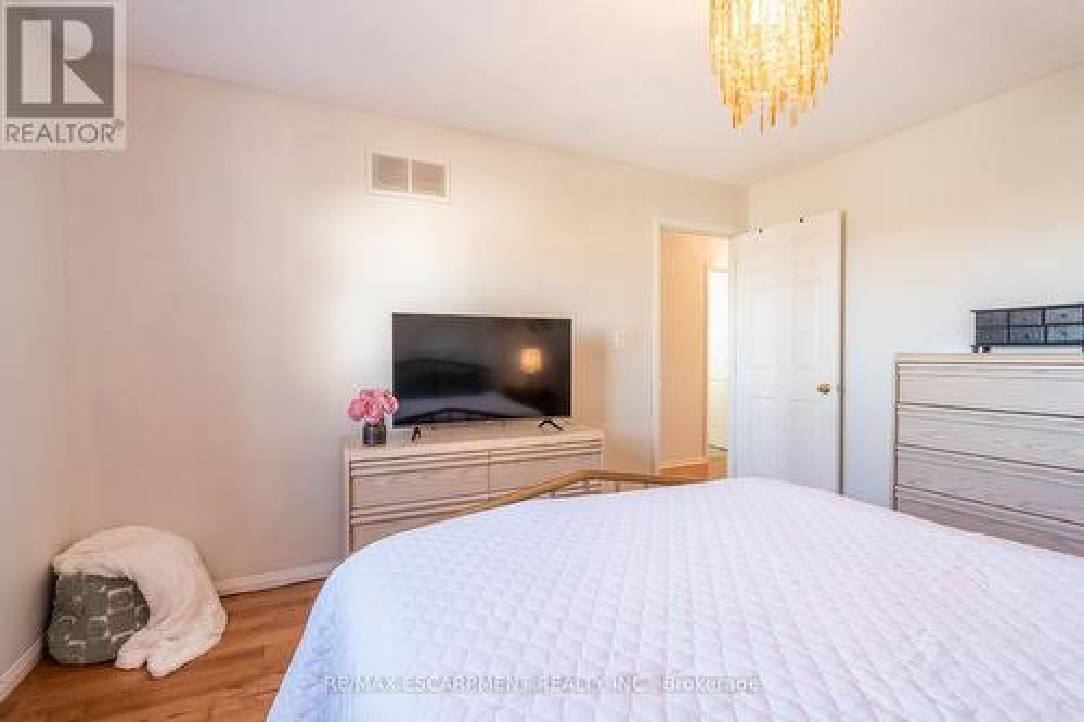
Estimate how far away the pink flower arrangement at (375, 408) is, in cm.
232.0
